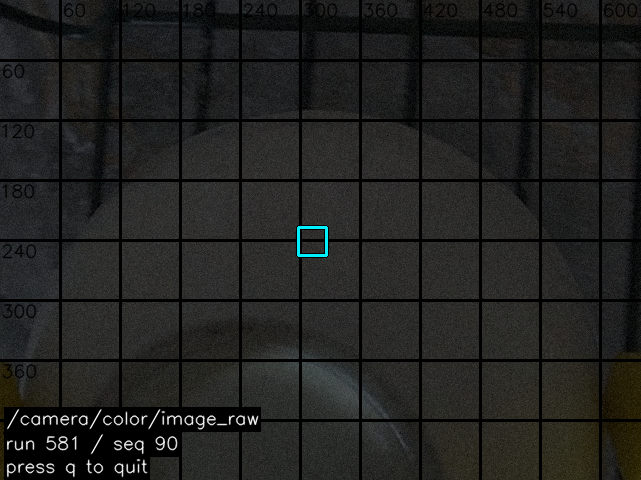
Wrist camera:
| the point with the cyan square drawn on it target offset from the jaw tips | left 0.0 cm, up 3.0 cm, back 0.3 cm |
